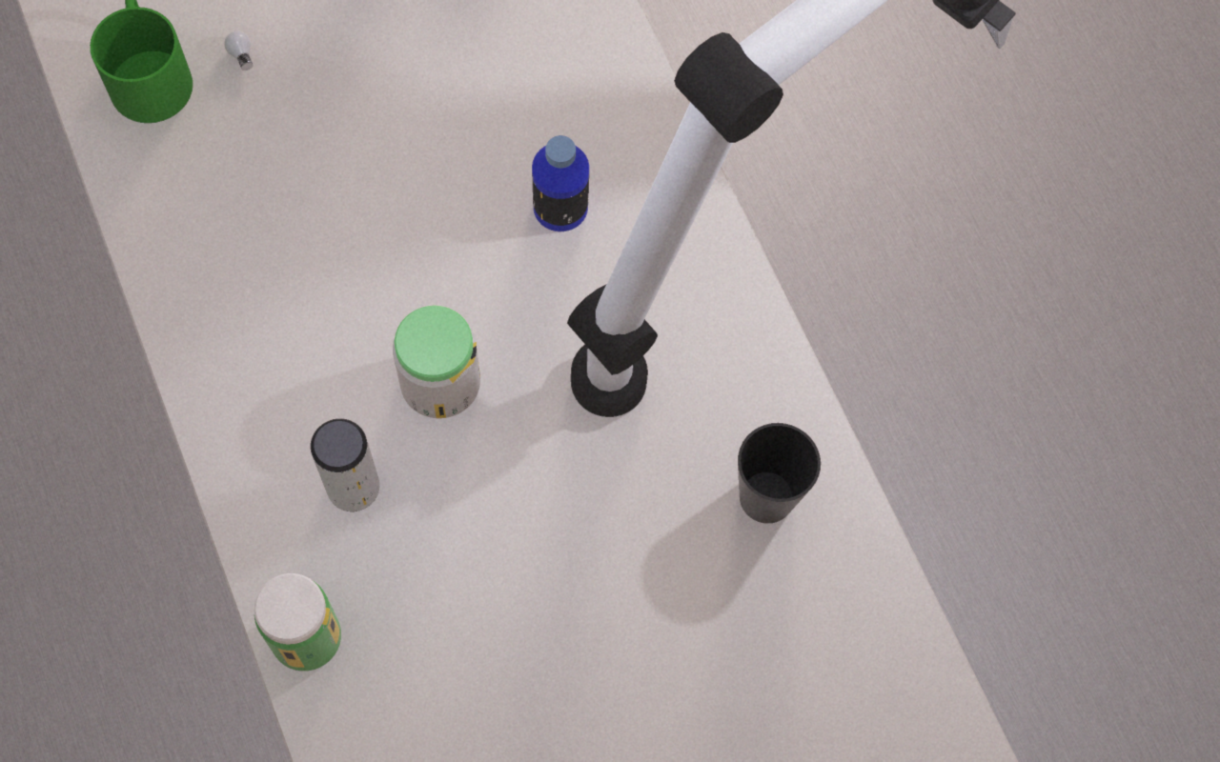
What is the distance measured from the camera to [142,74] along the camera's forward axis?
6.481 ft

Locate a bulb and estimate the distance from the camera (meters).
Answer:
(239, 49), 1.968 meters

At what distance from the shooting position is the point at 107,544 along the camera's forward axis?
2727 mm

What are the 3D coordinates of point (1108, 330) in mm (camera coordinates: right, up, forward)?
(792, 81, 2895)

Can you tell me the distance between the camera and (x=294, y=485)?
1817 mm

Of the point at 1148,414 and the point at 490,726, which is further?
the point at 1148,414

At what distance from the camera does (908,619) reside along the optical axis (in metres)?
1.783

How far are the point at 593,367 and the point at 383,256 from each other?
280mm

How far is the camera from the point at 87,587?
270.2cm

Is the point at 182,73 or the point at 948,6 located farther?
the point at 182,73

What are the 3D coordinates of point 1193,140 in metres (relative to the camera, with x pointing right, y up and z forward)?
(0.970, 0.400, 3.023)

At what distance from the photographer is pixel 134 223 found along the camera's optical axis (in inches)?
75.42

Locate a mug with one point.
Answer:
(141, 55)

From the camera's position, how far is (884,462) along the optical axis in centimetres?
280.5

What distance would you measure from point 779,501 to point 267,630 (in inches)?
19.11

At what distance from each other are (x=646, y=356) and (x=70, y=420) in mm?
1267

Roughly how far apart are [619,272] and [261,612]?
0.446 metres

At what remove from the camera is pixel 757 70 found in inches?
56.05

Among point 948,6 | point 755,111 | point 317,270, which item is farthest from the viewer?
point 317,270
